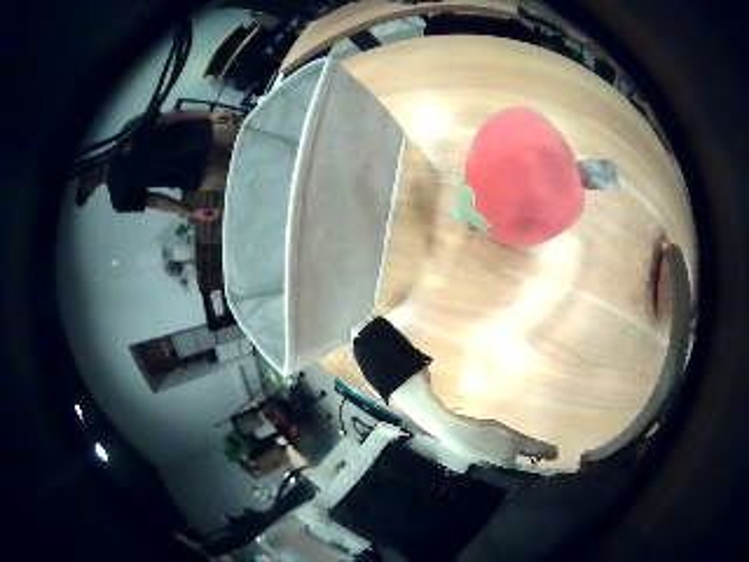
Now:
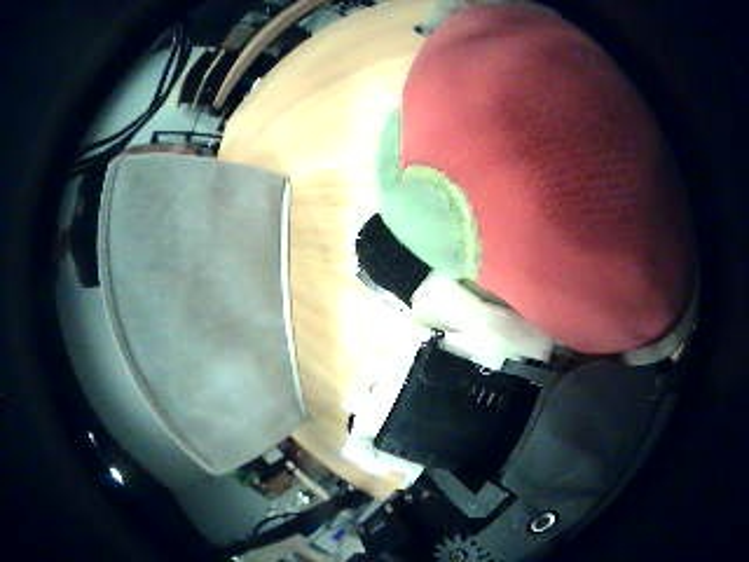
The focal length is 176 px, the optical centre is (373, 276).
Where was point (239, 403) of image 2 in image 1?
[350, 272]
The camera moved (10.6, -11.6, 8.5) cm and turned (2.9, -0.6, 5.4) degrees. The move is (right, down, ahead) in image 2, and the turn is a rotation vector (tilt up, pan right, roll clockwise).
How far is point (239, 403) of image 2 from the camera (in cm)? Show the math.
Match in image 1: (350, 272)
Lens distortion: too large to triangulate
Depth by eye ≈ 11.9 cm
